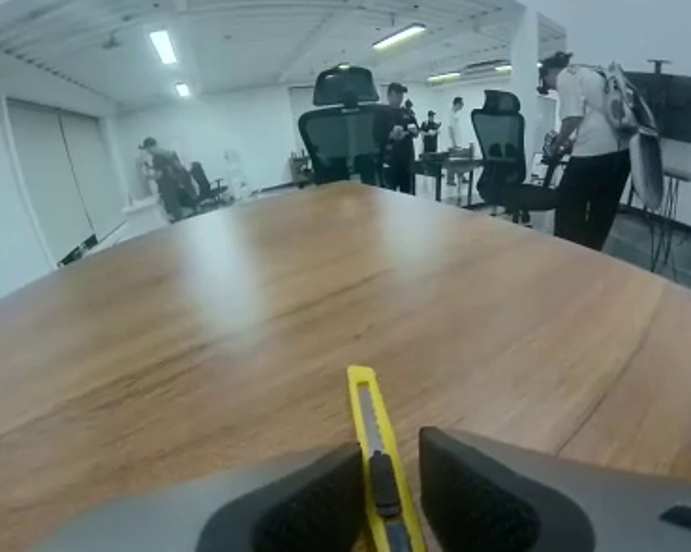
How far does the camera sit from the spot at pixel [500, 434], in centimetres?
10.1
whats closer to the camera the spot at pixel [459, 417] or the spot at pixel [534, 340]
spot at pixel [459, 417]
Let me know the depth of the spot at pixel [637, 355]. Use centimetres.
11.2
Could you estimate how far the spot at pixel [143, 397] is from the camera, in centimetres?
15.5
How far into the scene is the spot at pixel [355, 136], counting from the camera, in centimetres?
144.2
The spot at pixel [500, 434] and the spot at pixel [261, 421]: distance, in centimetres?
11.4
In this picture, how far from the camera is the spot at pixel [261, 421], in centimetres?
13.1
Let me check the distance from the spot at pixel [637, 355] to the spot at pixel [355, 136]. Use centimetres.
155.4
